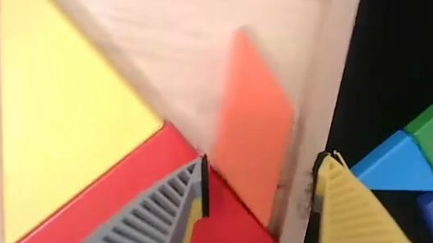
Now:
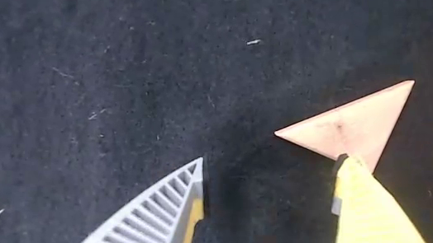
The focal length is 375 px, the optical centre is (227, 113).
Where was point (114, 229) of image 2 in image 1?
on the gripper
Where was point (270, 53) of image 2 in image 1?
out of view
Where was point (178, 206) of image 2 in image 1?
on the gripper
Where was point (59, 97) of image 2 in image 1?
out of view
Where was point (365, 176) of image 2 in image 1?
on the gripper
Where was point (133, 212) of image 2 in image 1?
on the gripper
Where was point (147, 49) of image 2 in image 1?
out of view
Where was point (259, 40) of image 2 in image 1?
out of view
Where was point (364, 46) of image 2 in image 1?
out of view
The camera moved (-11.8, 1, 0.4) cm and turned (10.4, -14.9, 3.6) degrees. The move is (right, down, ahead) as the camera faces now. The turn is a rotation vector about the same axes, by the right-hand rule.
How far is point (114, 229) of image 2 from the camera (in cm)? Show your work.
Same point in image 1: it moves with the camera, so can't triangulate
Estimated depth ≈ 9.2 cm
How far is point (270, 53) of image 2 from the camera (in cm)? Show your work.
Same point in image 1: out of view, so can't triangulate
Estimated depth ≈ 13.0 cm
